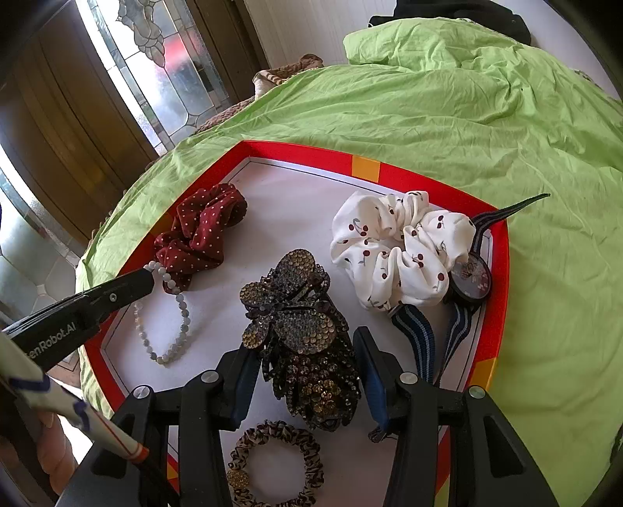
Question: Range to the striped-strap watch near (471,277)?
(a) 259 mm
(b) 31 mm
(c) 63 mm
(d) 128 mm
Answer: d

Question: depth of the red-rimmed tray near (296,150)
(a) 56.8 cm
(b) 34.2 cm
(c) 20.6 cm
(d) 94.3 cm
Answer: c

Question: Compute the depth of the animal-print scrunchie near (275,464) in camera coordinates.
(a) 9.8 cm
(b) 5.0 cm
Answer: a

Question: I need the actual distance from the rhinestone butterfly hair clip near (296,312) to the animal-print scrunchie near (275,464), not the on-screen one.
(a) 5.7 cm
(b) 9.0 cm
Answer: b

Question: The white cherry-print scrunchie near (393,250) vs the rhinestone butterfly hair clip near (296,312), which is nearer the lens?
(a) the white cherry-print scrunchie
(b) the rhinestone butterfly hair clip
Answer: b

